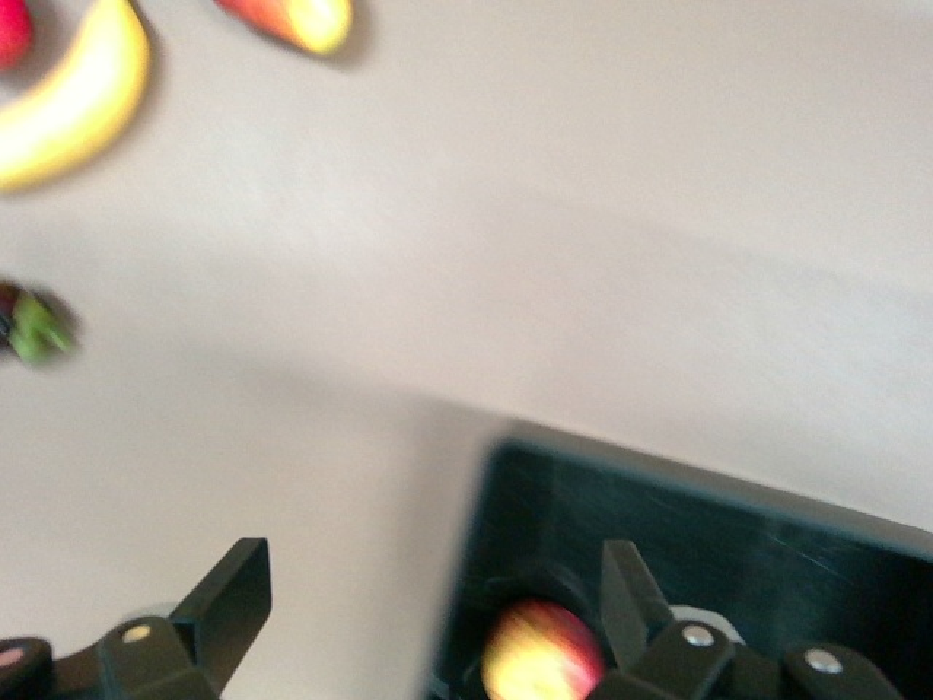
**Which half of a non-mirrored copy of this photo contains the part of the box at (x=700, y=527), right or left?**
right

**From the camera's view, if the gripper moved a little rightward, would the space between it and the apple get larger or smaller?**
smaller

